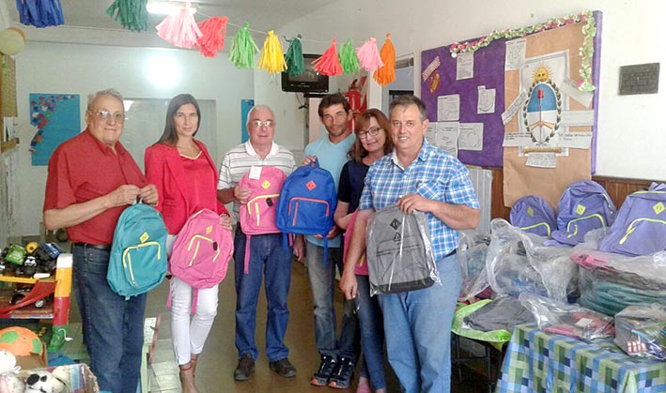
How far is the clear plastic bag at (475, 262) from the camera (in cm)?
296.7
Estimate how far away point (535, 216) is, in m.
3.01
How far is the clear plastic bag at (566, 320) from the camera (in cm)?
227.0
